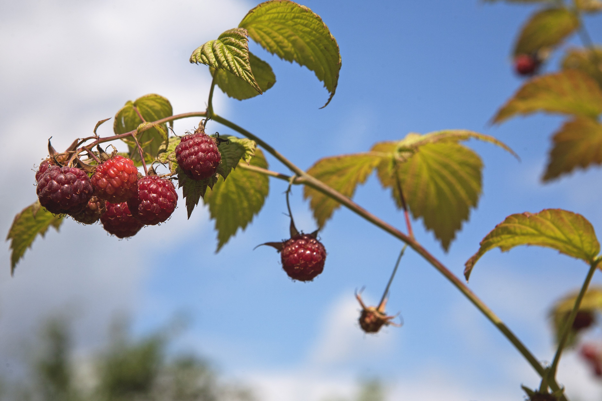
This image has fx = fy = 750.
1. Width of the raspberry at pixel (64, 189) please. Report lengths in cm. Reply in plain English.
Side to side, the width of the raspberry at pixel (64, 189) is about 1.8 centimetres.
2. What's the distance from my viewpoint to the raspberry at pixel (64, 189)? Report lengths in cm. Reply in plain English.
The raspberry at pixel (64, 189) sits 24.2 centimetres from the camera.
